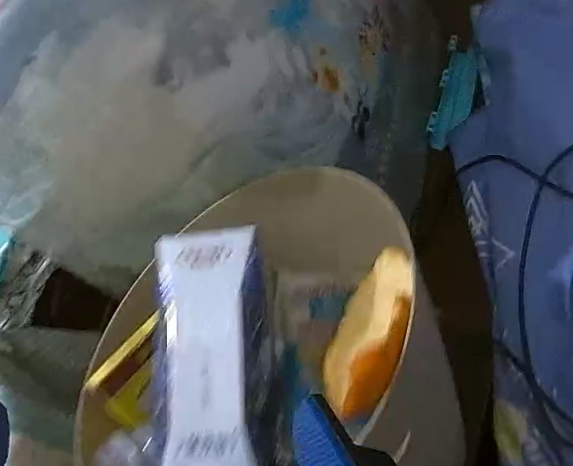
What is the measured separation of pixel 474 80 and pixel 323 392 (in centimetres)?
47.5

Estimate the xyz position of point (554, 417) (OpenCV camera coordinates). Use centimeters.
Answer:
(19.4, 11.5, 28.5)

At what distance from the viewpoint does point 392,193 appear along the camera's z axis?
47.7 cm

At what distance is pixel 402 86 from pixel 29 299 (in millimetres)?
522

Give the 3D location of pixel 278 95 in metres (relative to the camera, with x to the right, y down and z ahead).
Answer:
(-0.002, -0.091, 0.318)

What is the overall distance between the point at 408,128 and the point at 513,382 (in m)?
0.273

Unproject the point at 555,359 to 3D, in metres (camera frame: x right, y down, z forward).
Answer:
(0.196, 0.078, 0.302)

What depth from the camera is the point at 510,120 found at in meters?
0.428

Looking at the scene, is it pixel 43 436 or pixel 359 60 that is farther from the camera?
pixel 359 60

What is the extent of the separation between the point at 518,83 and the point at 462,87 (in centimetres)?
12.1

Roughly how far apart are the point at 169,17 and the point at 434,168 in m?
0.362

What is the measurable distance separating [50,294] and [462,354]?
1.673 ft

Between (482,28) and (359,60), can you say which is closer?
(359,60)

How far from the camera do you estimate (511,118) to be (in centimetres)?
42.8

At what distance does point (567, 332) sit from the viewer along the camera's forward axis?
0.998 ft

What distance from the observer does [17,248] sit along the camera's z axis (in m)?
0.580

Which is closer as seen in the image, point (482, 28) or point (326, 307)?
point (326, 307)

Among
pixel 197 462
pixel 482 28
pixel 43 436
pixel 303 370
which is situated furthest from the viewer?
pixel 482 28

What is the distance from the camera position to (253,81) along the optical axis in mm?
300

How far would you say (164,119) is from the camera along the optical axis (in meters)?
0.276

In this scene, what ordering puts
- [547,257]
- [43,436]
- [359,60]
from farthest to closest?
[359,60] → [547,257] → [43,436]

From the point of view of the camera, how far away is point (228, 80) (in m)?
0.283

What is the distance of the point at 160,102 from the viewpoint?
267 millimetres
